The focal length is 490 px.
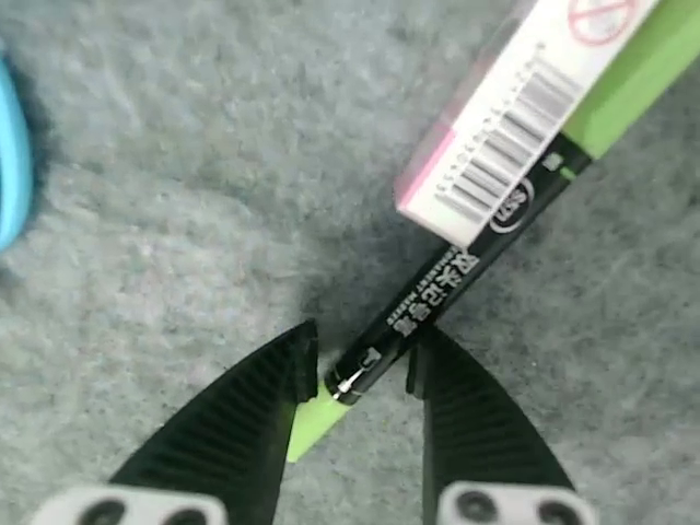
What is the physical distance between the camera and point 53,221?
10.7 cm

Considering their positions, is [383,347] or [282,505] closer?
[383,347]

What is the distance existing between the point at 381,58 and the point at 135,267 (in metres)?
0.070

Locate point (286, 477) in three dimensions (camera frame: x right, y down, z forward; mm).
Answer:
(-21, 60, 139)

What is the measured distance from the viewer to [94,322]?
0.118 meters

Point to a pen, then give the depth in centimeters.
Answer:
(459, 268), 10.2 centimeters

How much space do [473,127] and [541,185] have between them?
18 millimetres

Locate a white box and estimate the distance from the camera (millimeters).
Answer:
[514, 109], 84 millimeters

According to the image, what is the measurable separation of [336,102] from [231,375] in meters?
0.060

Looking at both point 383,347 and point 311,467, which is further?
point 311,467

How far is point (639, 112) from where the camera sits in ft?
0.290

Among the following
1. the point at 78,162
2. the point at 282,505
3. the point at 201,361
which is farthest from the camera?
the point at 282,505

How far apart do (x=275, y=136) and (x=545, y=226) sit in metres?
0.059

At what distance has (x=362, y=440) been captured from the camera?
0.433 ft

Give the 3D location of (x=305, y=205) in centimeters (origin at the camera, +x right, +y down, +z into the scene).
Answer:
(-1.2, -1.2, 10.5)

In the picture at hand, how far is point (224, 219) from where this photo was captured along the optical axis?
0.349 ft

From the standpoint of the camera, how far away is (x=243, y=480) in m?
0.083

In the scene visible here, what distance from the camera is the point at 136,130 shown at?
99mm

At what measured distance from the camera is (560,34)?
79 mm
